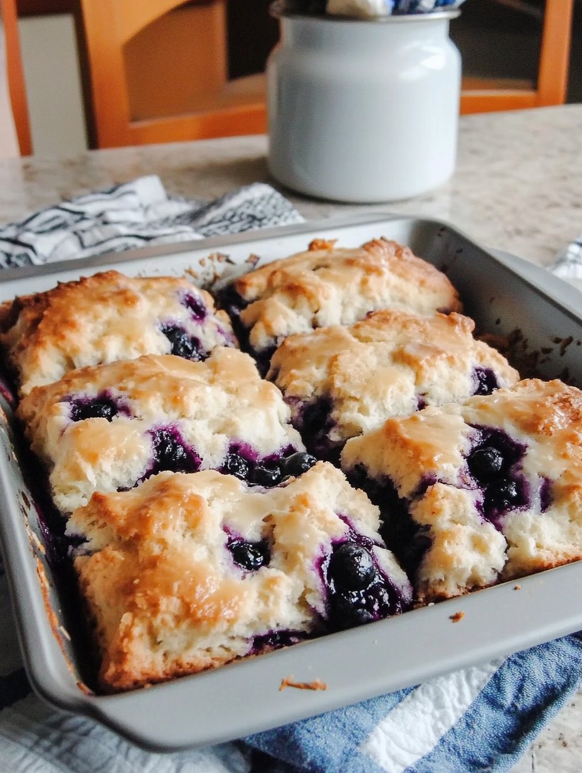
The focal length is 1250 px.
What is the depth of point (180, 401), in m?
0.390
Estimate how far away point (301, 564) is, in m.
0.329
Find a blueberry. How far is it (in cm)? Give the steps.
Position in the image: (352, 567)
Opposite edges: (342, 543), (360, 590)
Size in the image = sqrt((360 - 342)**2 + (590 - 543)**2) = 50 px
True size ~ 1.3 cm
Distance = focal length * true size / size in the image = 1250 * 1.3 / 50 = 32.5 cm
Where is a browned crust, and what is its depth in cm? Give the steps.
Position in the image: (301, 684)
Opposite edges: (280, 683), (327, 686)
Size in the image = sqrt((327 - 280)**2 + (686 - 683)**2) = 47 px
True size ~ 1.1 cm
Distance = focal length * true size / size in the image = 1250 * 1.1 / 47 = 29.3 cm
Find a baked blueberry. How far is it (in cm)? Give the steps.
Position in the image: (93, 409)
Opposite edges: (70, 410), (116, 408)
Size in the image = sqrt((116 - 70)**2 + (410 - 408)**2) = 46 px
True size ~ 1.4 cm
Distance = focal length * true size / size in the image = 1250 * 1.4 / 46 = 38.0 cm
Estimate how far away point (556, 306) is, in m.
0.448
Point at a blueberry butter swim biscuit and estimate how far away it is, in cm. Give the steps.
Position in the image: (227, 569)
Opposite edges: (81, 590), (385, 548)
Size in the image = sqrt((385 - 81)**2 + (590 - 548)**2) = 307 px
True size ~ 8.1 cm
Distance = focal length * true size / size in the image = 1250 * 8.1 / 307 = 33.0 cm
